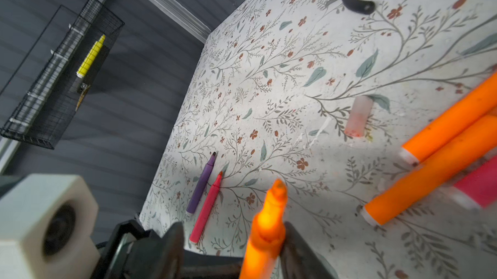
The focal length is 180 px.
how much further forward from the jaw tips to the uncapped purple pen at column 201, row 184
[centimetres] Digits only.
21.4
Right or left: which way to slide the gripper toward the uncapped purple pen at column 201, row 184?
left
